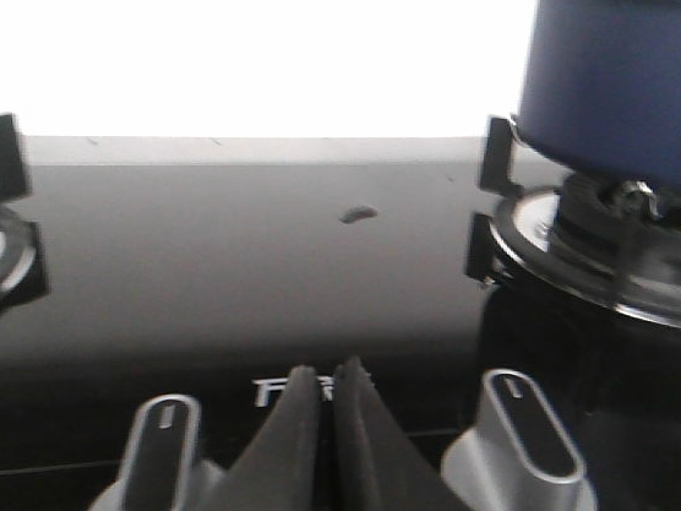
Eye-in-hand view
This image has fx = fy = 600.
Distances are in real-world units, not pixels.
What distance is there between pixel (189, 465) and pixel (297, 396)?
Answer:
6.0 cm
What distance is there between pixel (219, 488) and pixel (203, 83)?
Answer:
49.9 cm
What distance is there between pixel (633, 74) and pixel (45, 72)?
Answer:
44.6 cm
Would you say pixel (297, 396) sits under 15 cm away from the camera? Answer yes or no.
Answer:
yes
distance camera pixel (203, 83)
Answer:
52.7 cm
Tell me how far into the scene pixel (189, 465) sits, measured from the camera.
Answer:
14.4 cm
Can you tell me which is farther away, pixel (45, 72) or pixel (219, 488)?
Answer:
pixel (45, 72)
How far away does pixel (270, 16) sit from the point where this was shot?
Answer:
51.1 cm
